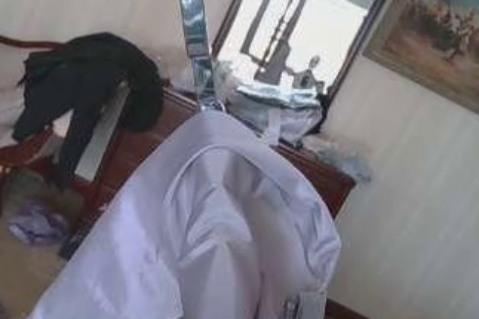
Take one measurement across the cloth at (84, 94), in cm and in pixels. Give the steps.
Real size ~ 70.0 cm
Edge pixels: (20, 140), (143, 53)
Size in pixels = sqrt((143 - 20)**2 + (140 - 53)**2) = 151 px
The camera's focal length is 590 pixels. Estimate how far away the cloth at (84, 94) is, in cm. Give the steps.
Distance from the camera = focal length * real size / size in pixels = 590 * 70.0 / 151 = 273.5 cm
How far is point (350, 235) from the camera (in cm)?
335.9
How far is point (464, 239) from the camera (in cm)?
327.7
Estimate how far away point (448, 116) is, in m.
3.11
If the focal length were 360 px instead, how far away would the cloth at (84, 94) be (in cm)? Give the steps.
Distance from the camera = focal length * real size / size in pixels = 360 * 70.0 / 151 = 166.9 cm
